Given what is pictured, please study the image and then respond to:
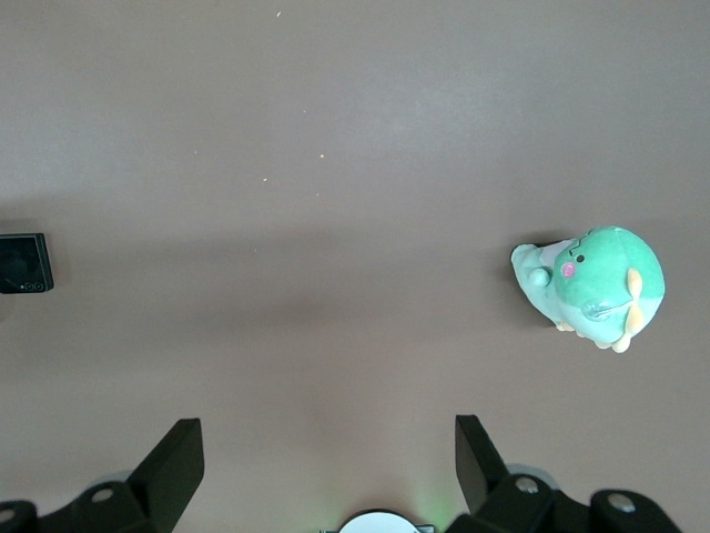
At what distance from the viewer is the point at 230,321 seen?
2.048 ft

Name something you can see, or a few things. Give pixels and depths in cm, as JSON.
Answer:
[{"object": "phone", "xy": [26, 263], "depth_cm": 59.3}]

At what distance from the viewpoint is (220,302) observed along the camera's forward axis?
618 mm

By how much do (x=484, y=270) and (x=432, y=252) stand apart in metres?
0.078

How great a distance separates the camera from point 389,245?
59.2cm

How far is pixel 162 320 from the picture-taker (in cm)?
62.6

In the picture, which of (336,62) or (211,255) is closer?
(336,62)

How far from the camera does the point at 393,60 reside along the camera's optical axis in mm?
534

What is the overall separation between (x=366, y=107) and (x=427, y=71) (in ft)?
0.286

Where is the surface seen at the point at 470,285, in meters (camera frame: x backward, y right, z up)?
(-0.604, 0.159, -0.025)

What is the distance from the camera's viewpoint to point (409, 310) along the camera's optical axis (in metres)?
0.614

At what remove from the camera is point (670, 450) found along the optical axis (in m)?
0.663

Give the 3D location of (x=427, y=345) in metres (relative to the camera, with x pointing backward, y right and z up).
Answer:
(-0.627, 0.102, -0.113)

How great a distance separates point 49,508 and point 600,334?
0.881m

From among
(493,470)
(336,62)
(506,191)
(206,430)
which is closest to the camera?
(493,470)

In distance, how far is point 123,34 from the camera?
0.534 m

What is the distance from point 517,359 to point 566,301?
7.37 inches

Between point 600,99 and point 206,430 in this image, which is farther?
point 206,430
